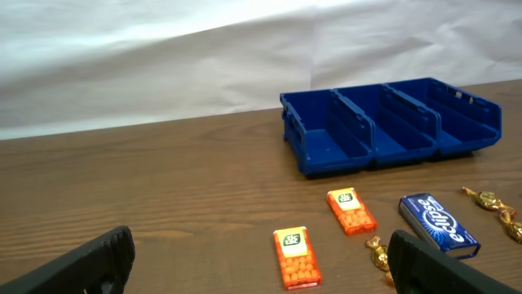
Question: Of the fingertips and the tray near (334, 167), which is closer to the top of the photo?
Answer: the tray near (334, 167)

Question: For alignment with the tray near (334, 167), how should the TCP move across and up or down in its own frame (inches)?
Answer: 3.8 in to the right and 4.7 in down

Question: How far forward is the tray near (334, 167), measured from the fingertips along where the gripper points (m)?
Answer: 0.262 m

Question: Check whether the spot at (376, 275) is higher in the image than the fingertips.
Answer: no

